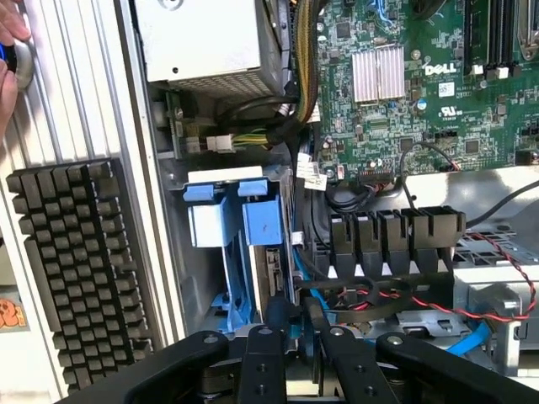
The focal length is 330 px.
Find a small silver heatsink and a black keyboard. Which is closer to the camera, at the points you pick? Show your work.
Small silver heatsink: at (379, 67), depth ≈ 29.2 cm
Black keyboard: at (81, 244), depth ≈ 36.4 cm
Depths: 29.2 < 36.4
Closer to the camera: small silver heatsink
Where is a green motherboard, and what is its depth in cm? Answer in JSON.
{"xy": [480, 115], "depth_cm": 29.8}
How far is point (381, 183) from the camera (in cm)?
31.6
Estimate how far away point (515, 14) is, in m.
0.275
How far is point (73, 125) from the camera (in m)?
0.368
